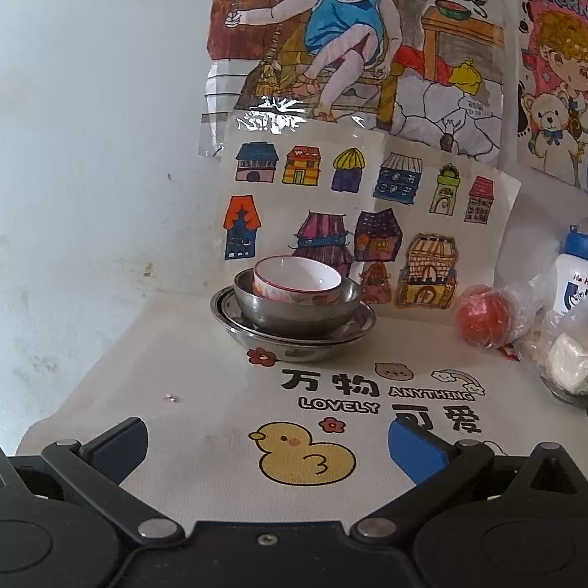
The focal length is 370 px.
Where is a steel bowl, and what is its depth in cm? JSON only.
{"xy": [282, 318], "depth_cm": 32.6}
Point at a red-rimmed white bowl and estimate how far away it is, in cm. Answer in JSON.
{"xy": [293, 272], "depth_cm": 38.0}
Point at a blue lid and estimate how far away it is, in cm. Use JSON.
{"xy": [578, 244], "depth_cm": 35.7}
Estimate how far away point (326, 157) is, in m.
0.396
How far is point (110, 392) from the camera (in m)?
0.275
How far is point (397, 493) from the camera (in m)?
0.208
